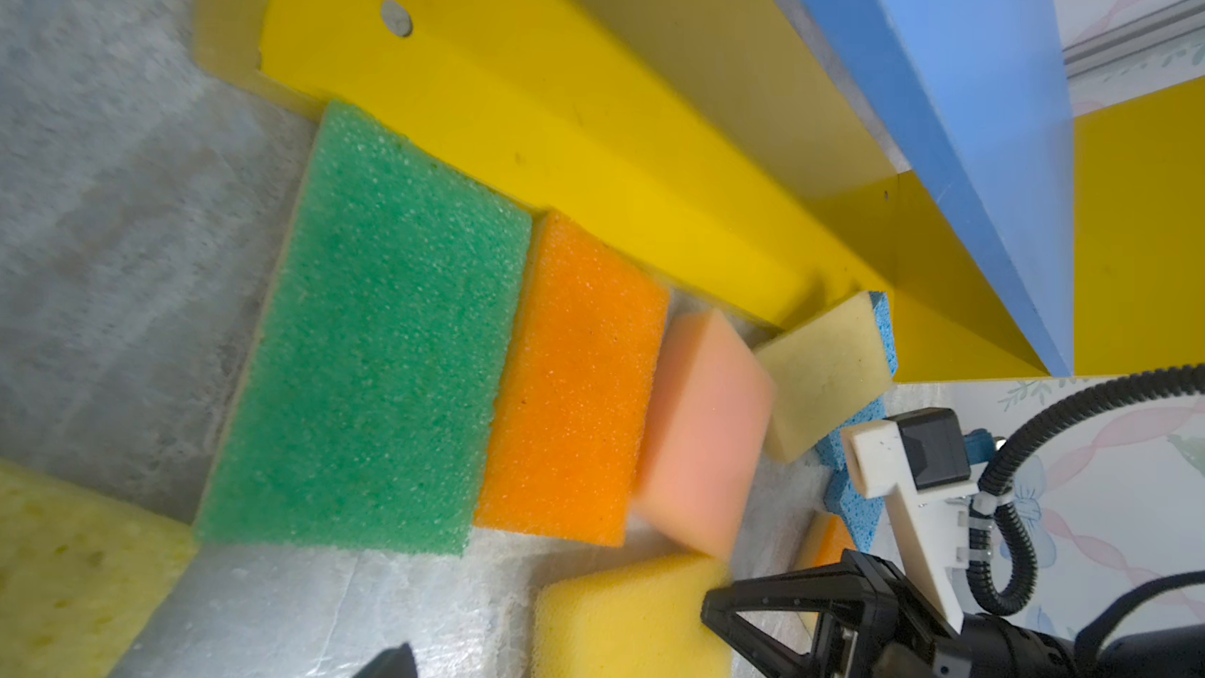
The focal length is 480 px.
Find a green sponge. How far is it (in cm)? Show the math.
Position in the image: (359, 427)
Endpoints: (327, 544), (446, 166)
Size in pixels = sqrt((446 - 327)^2 + (544 - 166)^2) = 396 px
Real size: about 11.4 cm
Distance = focal length * real size / size in pixels = 480 * 11.4 / 396 = 13.8 cm
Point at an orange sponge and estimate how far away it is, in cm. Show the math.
Position in the image: (572, 400)
Endpoints: (547, 535), (602, 243)
Size in pixels = sqrt((602 - 547)^2 + (535 - 243)^2) = 297 px
Real size: about 11.3 cm
Distance = focal length * real size / size in pixels = 480 * 11.3 / 297 = 18.3 cm
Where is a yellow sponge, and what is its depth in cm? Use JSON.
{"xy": [629, 661], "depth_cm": 20.2}
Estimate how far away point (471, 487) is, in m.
0.16
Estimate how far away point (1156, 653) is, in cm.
18.1
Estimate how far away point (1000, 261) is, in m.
0.19
